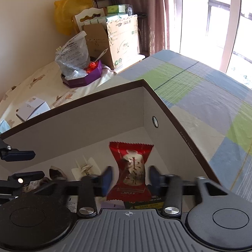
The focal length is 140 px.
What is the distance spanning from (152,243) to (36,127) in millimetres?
234

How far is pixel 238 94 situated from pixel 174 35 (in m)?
1.341

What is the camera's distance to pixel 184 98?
0.353 metres

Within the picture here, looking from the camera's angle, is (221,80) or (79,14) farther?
(79,14)

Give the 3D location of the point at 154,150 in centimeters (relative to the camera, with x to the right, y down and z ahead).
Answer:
(5.5, 4.7, 27.0)

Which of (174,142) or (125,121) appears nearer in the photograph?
(174,142)

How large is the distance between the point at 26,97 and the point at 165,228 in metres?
1.313

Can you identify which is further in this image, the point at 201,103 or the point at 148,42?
the point at 148,42

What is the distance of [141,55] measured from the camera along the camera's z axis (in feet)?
4.144

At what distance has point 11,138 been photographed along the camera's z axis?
193 millimetres

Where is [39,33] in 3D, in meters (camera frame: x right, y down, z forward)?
(-0.875, -0.947, 1.046)

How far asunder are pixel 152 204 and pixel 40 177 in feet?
0.581

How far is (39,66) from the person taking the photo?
4.182 ft

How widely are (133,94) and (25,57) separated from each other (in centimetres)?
151.3

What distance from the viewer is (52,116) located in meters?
0.205

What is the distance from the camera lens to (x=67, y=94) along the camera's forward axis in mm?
899

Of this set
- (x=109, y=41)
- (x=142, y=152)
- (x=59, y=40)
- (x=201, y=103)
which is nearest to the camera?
(x=142, y=152)

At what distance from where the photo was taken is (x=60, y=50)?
856mm

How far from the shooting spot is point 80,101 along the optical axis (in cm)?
20.7

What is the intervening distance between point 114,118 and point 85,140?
0.073 metres

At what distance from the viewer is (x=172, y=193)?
0.071 meters

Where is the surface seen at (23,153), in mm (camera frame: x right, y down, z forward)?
(-151, 38, 169)

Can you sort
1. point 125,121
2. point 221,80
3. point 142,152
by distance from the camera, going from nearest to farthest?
point 142,152 < point 125,121 < point 221,80
